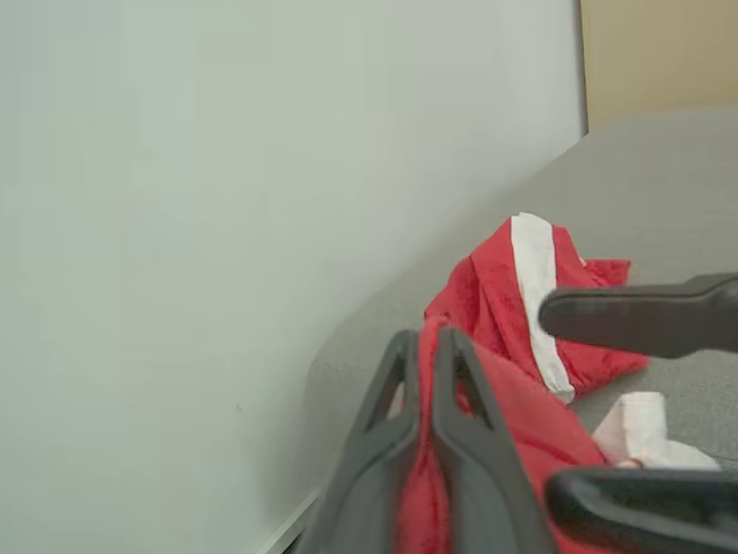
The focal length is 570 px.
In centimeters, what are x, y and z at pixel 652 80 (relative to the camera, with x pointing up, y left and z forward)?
(47.0, -67.7, 130.9)

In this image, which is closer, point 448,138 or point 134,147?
point 134,147

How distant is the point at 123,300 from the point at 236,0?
33.9 cm

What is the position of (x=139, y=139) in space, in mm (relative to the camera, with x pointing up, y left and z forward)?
(127, 213, 548)

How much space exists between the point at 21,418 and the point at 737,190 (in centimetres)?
83.1

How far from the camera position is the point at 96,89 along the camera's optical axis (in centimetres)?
51.2

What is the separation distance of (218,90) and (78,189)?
0.188m

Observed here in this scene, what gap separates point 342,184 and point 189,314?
0.929ft

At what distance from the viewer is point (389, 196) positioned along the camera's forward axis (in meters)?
0.858

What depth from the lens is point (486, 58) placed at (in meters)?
1.061

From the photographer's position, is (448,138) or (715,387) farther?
(448,138)

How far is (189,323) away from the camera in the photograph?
0.601 meters

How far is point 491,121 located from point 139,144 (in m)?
0.729

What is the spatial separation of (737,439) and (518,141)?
3.008 feet

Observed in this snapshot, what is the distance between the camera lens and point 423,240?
93.6 centimetres

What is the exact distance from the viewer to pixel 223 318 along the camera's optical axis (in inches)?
25.03

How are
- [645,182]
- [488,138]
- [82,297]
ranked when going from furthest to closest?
[488,138] → [645,182] → [82,297]

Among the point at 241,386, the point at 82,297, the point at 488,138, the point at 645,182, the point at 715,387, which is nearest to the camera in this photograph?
the point at 715,387

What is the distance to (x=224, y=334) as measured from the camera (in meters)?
0.637

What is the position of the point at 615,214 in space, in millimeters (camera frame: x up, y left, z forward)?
(83, -329, 736)

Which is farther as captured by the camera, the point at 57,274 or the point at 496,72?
the point at 496,72

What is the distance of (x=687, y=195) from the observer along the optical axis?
73.2 centimetres

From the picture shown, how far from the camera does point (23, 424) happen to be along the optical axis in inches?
18.71
